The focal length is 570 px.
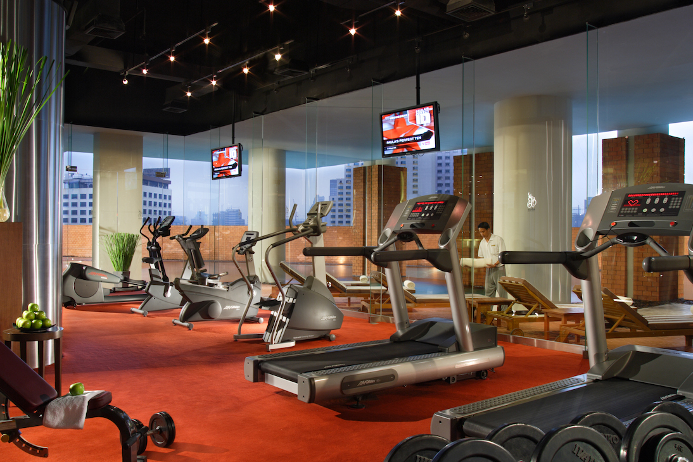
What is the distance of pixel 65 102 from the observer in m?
9.72

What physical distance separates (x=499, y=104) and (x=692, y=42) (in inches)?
104

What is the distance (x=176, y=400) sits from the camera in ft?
12.5

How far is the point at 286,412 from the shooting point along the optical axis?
3.63 metres

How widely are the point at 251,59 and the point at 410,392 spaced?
5.30m

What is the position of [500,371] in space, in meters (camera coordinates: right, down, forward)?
(1.27, 1.16, 4.74)

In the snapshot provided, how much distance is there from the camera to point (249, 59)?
752cm

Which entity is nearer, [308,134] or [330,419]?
[330,419]

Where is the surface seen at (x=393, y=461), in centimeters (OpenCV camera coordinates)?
(15, 71, 177)

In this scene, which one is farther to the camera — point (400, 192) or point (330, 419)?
point (400, 192)

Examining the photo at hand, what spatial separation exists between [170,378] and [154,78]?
24.5 feet

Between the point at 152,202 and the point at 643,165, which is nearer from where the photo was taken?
the point at 643,165

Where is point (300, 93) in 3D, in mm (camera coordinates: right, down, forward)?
(-714, -2133, 8840)

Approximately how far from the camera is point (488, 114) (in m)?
8.56

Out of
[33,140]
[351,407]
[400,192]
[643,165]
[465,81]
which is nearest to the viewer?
[351,407]

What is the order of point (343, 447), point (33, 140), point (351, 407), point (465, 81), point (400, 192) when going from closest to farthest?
point (343, 447) → point (351, 407) → point (33, 140) → point (465, 81) → point (400, 192)

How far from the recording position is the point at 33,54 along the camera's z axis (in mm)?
4535

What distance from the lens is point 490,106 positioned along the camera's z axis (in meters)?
8.21

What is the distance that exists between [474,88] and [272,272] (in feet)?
11.2

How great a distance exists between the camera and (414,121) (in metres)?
6.49

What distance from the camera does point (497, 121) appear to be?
7.77 m

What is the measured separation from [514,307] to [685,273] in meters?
4.22

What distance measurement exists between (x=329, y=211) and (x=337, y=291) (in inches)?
98.4
